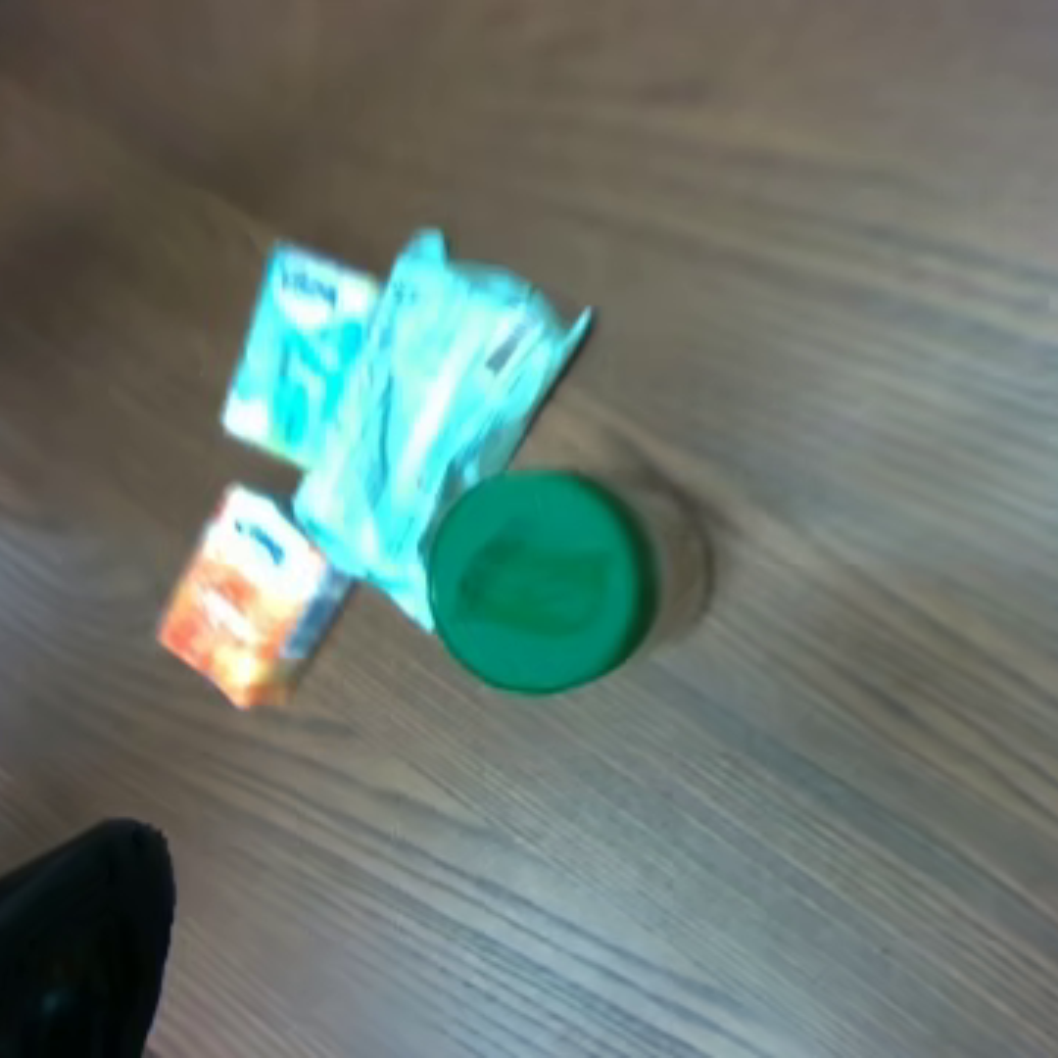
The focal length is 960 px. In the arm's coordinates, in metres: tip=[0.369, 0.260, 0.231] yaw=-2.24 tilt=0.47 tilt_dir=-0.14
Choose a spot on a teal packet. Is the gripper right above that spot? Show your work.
Teal packet: pixel (315, 298)
Going straight down, the gripper lands at: (840, 612)
Gap right in the image: about -0.193 m
Gap up in the image: about 0.112 m
Image right, in the arm's axes = (cos(yaw), sin(yaw)) = (cos(-2.24), sin(-2.24)) = (-0.620, -0.784)
Image up, in the arm's axes = (-sin(yaw), cos(yaw)) = (0.784, -0.620)
Move = gap right * image right + gap up * image up = -0.193 * (-0.620, -0.784) + 0.112 * (0.784, -0.620) = (0.207, 0.082) m
Target = tip + move = (0.369, 0.260) + (0.207, 0.082) = (0.576, 0.342) m
Length of the move = sqrt(0.207^2 + 0.082^2) = 0.223 m
Lined up (within 0.02 m)? 0.223 >= 0.02, so no
